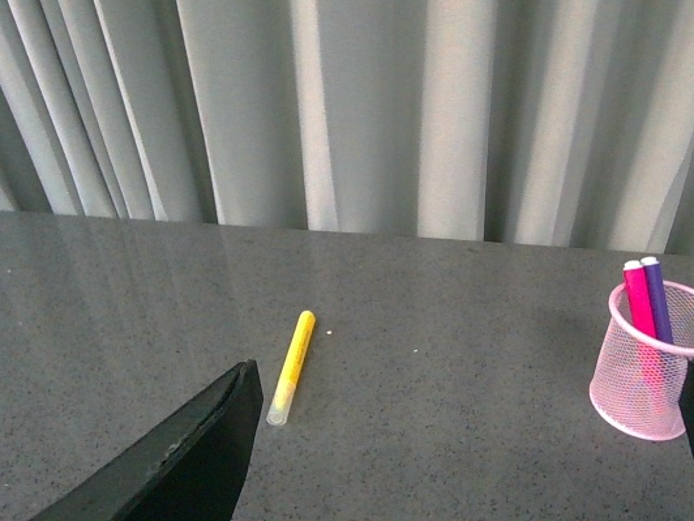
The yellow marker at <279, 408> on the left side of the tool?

Yes.

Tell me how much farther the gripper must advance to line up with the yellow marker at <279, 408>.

23cm.

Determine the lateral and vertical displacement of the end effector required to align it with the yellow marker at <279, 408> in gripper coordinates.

Left 12cm, down 23cm.

